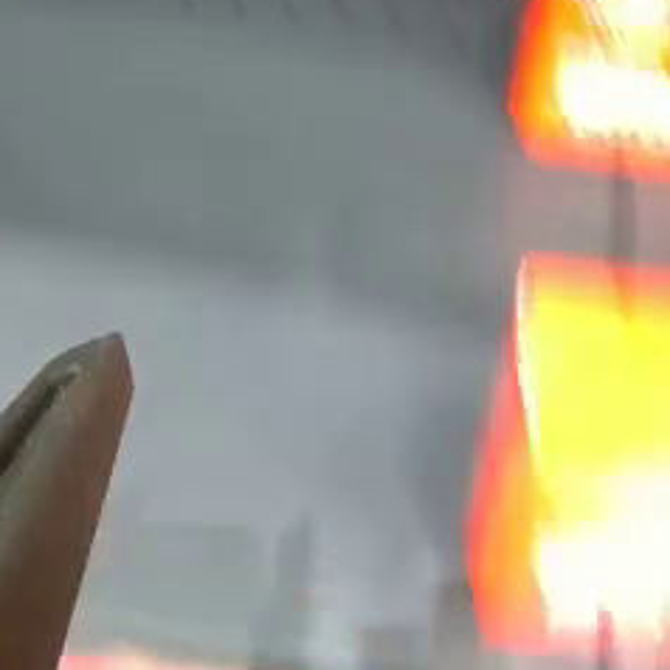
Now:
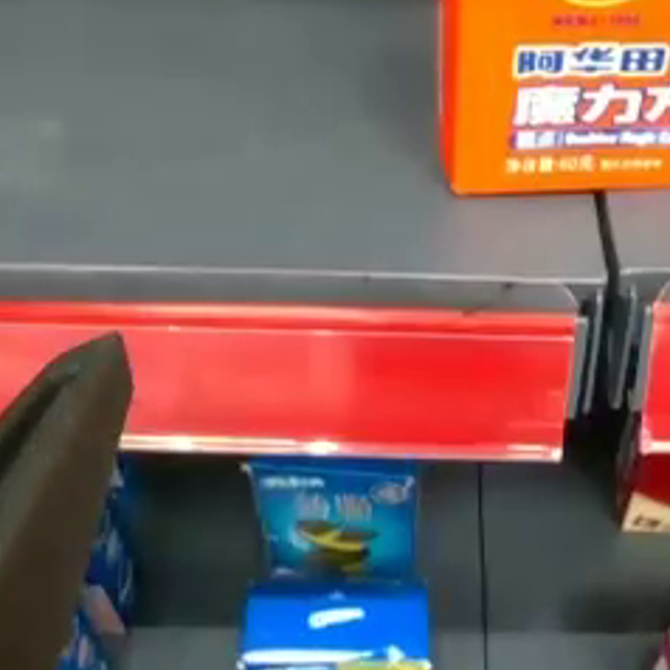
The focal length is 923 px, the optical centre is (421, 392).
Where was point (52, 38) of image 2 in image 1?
[135, 339]
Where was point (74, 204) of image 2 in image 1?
[139, 563]
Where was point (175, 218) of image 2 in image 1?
[226, 595]
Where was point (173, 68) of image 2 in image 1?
[241, 397]
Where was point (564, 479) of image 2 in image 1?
hidden
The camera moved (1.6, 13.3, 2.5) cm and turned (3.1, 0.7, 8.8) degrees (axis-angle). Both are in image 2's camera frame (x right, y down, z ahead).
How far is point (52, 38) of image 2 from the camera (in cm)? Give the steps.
In image 1: (135, 339)
Lens distortion: small
Without the rotation = (135, 339) rotated by (-3.1, -0.7, -8.8) degrees = (122, 434)
Parallax in y = 434 − 38 = 396 px
Pixels from centre = 434 − 392 = 42 px
Depth = (focal length × move down − pixels from centre × move ahead) ÷ parallax = (923 × 13.3 − 42 × 2.5) ÷ 396 = (12275.9 − 105) ÷ 396 = 12170.9 ÷ 396 = 30.7 cm
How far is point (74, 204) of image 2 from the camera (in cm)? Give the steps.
In image 1: (139, 563)
Lens distortion: small
Without the rotation = (139, 563) rotated by (-3.1, -0.7, -8.8) degrees = (157, 659)
Parallax in y = 659 − 204 = 455 px
Pixels from centre = 659 − 392 = 267 px
Depth = (focal length × move down − pixels from centre × move ahead) ÷ parallax = (923 × 13.3 − 267 × 2.5) ÷ 455 = (12275.9 − 667.5) ÷ 455 = 11608.4 ÷ 455 = 25.5 cm
